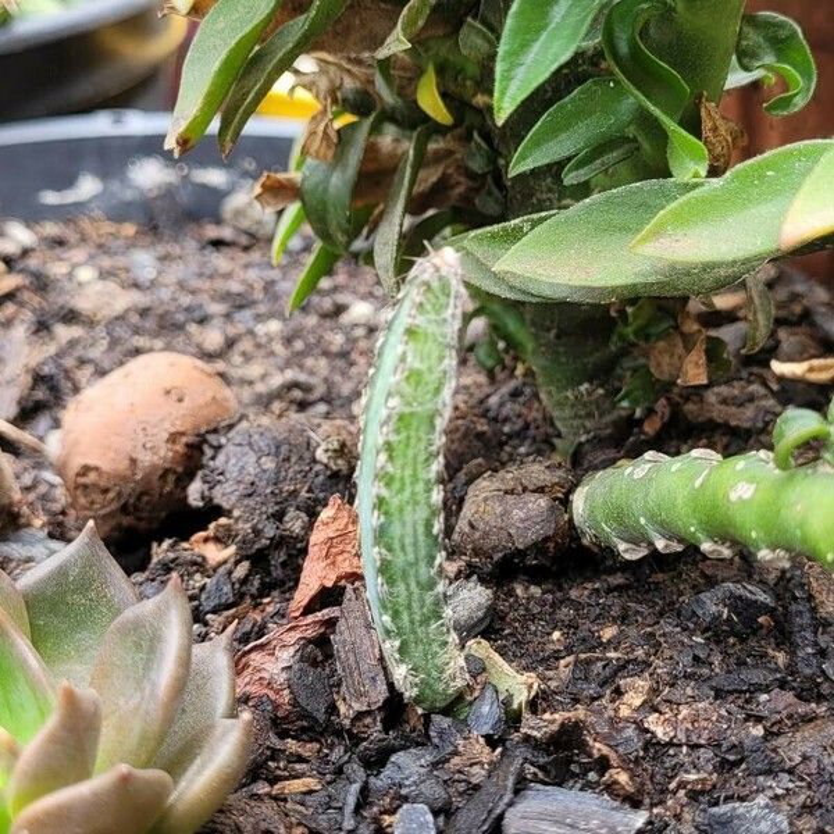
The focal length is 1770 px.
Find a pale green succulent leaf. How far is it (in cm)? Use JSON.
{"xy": [142, 677], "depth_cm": 20.7}
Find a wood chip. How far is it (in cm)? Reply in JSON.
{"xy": [359, 656], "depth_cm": 23.0}
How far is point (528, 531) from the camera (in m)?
0.250
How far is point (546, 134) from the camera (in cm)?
22.7
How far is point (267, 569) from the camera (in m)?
0.269
